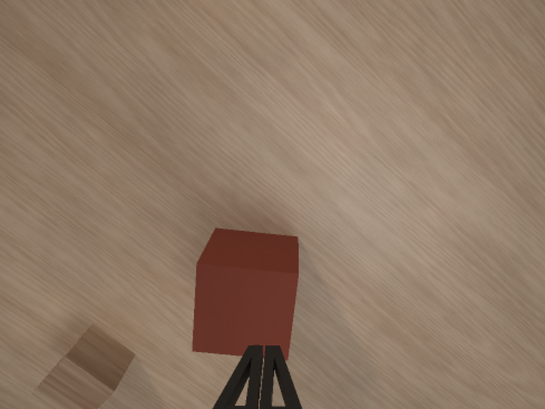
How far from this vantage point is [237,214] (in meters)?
0.23

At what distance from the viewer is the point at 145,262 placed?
0.24m

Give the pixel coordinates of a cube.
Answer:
(85, 376)

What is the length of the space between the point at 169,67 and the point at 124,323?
0.15 meters

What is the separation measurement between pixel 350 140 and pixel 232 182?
0.07 m

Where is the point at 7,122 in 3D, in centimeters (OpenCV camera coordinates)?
(-13.6, -4.2, 22.4)

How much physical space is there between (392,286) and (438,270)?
2.7 centimetres

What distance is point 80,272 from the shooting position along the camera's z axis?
0.811ft

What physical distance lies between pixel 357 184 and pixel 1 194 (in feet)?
0.63

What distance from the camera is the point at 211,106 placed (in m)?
0.22

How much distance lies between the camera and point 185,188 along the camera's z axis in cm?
22.9

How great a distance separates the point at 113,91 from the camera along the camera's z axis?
0.710 ft

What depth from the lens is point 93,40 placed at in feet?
0.69

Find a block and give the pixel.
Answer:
(245,292)

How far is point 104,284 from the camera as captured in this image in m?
0.25

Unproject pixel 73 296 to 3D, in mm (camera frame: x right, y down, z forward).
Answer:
(-115, 53, 252)
